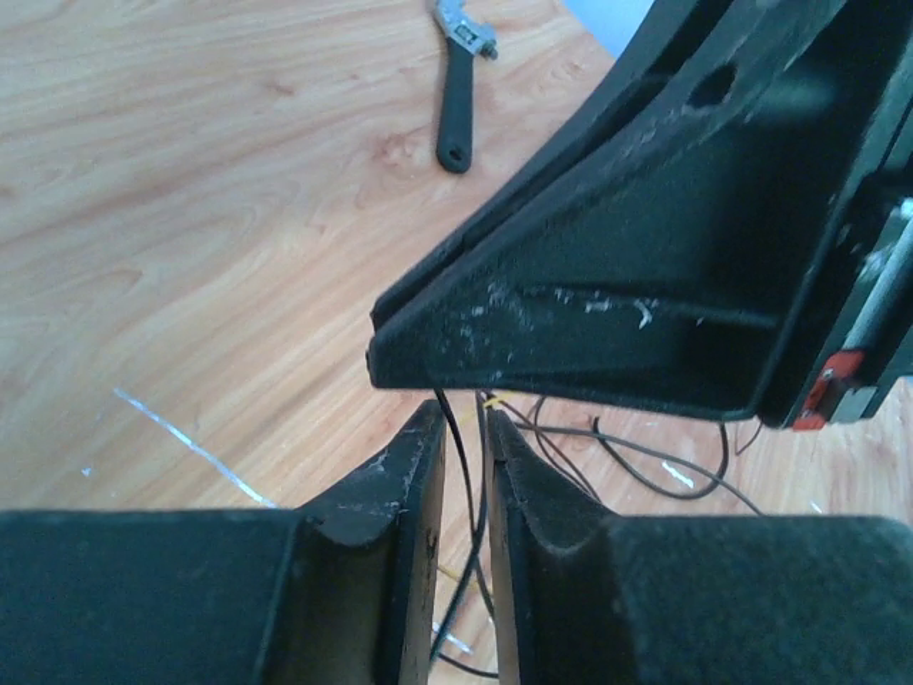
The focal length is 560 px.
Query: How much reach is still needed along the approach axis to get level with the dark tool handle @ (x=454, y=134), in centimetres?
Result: approximately 25.4 cm
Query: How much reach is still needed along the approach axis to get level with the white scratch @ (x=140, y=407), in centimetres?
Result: approximately 2.8 cm
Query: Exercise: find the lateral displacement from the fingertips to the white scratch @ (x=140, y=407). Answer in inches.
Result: 4.6 in to the left
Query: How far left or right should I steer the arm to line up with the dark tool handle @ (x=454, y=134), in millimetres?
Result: 12 mm to the left
